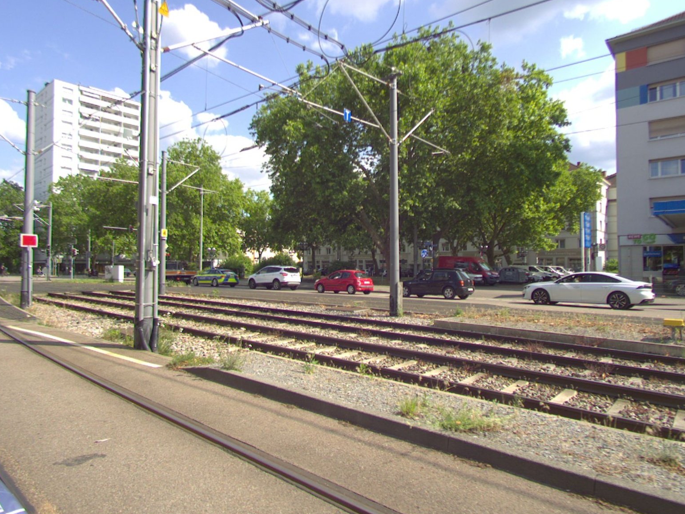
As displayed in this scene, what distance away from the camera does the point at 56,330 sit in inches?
432

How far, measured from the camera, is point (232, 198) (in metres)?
75.7

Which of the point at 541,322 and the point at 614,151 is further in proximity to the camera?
the point at 614,151

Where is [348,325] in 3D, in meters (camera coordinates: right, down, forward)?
(0.15, 1.93, 12.80)

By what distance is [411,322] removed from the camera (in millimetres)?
13133

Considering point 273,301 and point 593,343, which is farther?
point 273,301

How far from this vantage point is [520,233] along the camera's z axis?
5358 cm

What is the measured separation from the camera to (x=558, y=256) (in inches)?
3032

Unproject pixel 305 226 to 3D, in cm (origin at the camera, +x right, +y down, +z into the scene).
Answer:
(-344, -269, 4047)

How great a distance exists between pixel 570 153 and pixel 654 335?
39.1 m

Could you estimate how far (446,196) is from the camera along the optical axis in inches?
1553

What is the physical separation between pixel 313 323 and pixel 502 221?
5212cm

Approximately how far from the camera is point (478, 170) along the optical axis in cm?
3760

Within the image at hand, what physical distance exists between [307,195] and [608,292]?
2739cm

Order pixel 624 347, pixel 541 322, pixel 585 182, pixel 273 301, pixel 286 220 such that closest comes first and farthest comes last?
pixel 624 347 → pixel 541 322 → pixel 273 301 → pixel 286 220 → pixel 585 182

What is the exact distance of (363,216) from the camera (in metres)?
38.8

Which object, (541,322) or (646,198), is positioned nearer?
(541,322)

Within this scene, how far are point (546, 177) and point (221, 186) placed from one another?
2164 inches

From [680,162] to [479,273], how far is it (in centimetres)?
1614

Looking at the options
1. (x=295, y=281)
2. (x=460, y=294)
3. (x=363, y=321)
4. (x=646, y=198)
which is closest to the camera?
(x=363, y=321)

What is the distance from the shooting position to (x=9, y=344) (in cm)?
800

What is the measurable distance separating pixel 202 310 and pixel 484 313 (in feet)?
31.3

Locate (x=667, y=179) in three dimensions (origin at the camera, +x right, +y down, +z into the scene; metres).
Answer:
(23.74, -5.51, 33.03)
